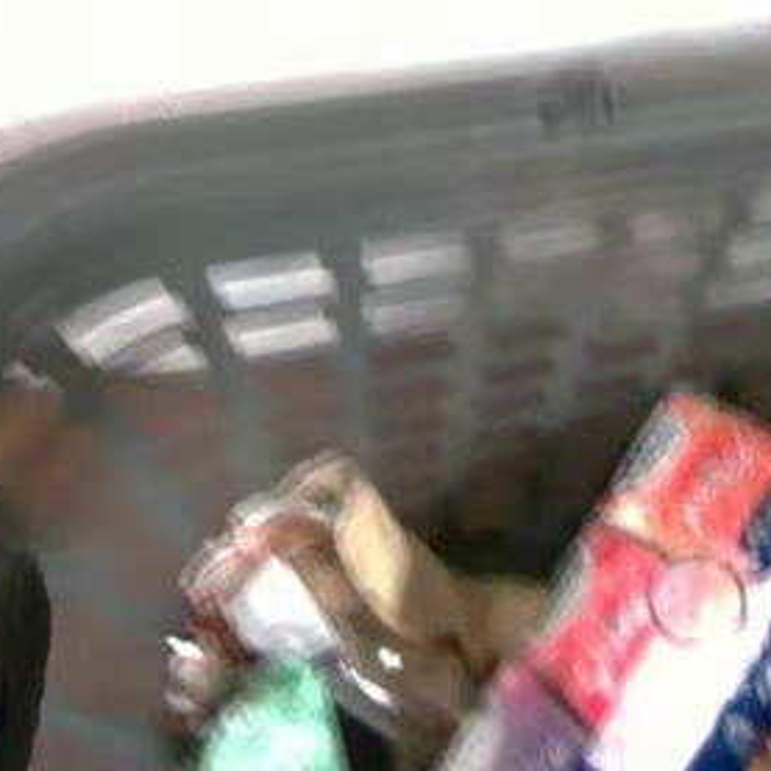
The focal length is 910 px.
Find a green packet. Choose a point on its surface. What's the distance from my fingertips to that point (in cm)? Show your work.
Where the fingertips would meet: pixel (441, 593), depth ≈ 9.5 cm
Green packet: pixel (271, 730), depth ≈ 29.0 cm
Forward = object depth - fingertip depth = 29.0 - 9.5 = 19.5 cm
Right of the fingertips ≈ -5.7 cm
Down from the fingertips ≈ 11.4 cm
Straight-line distance = √(forward² + right² + down²) = √(19.5² + (-5.7)² + 11.4²) = 23.3 cm
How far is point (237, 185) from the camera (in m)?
0.20
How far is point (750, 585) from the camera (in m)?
0.27
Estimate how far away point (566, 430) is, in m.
0.34
